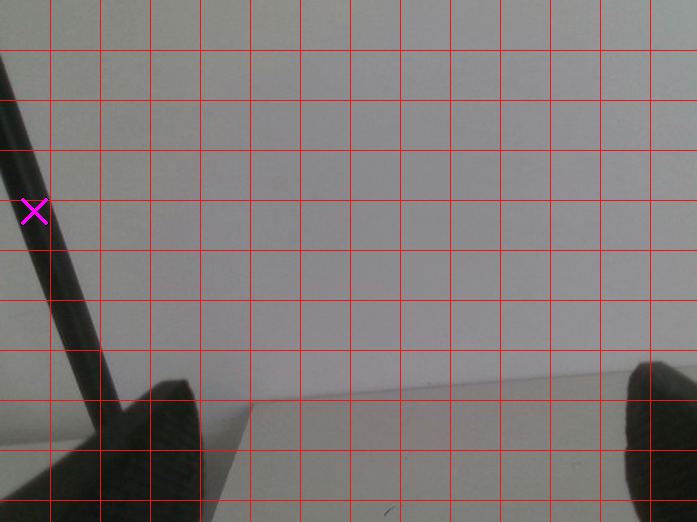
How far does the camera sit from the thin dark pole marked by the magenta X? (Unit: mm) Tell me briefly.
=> Estimated at 402 mm.
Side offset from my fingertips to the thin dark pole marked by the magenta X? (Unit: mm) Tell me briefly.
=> From here, 210 mm to the left.
